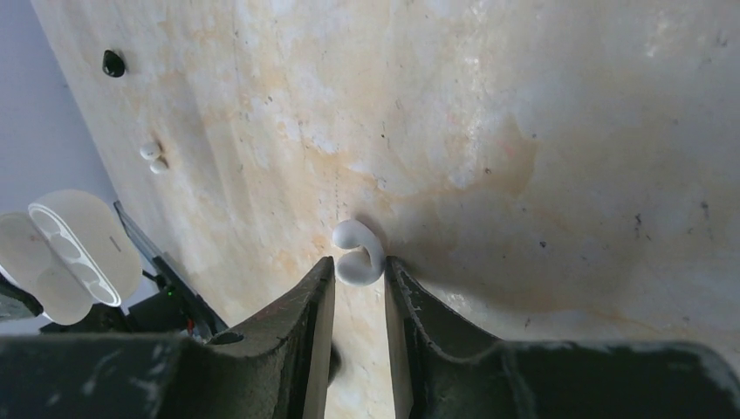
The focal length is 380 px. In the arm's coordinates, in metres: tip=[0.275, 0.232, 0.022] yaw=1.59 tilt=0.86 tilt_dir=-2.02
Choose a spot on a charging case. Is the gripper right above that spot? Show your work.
Charging case: pixel (70, 261)
Where the gripper would land: (363, 262)
Gap right in the image ≈ -0.127 m
Gap up in the image ≈ -0.026 m
Image right, in the arm's axes = (cos(yaw), sin(yaw)) = (cos(1.59), sin(1.59)) = (-0.019, 1.000)
Image up, in the arm's axes = (-sin(yaw), cos(yaw)) = (-1.000, -0.019)
Move = gap right × image right + gap up × image up = -0.127 × (-0.019, 1.000) + (-0.026) × (-1.000, -0.019) = (0.028, -0.127) m
New position = tip + move = (0.275, 0.232) + (0.028, -0.127) = (0.303, 0.105) m
Length of the move = √(0.028² + (-0.127)²) = 0.130 m
Lined up (within 0.02 m)? 0.130 ≥ 0.02, so no
